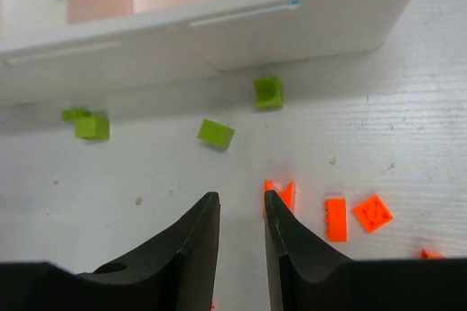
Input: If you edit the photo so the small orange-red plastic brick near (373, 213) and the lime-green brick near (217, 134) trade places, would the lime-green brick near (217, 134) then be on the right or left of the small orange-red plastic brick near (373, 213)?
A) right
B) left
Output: A
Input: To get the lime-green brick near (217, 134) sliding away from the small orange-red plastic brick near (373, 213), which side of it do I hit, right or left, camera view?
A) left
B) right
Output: B
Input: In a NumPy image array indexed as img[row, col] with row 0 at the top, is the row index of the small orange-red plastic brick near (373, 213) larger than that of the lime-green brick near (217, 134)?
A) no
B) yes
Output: B
